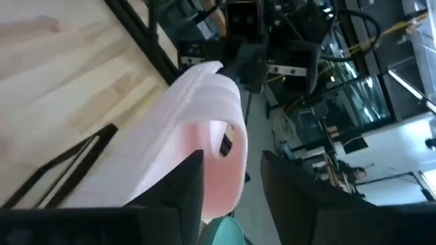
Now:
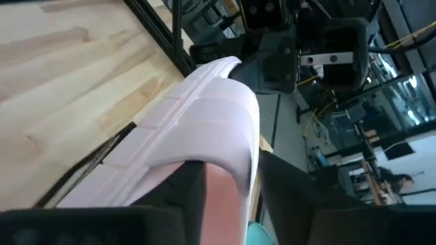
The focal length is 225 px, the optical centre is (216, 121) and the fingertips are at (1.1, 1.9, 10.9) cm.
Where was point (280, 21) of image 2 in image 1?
[256, 32]
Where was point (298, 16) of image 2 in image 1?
[271, 30]
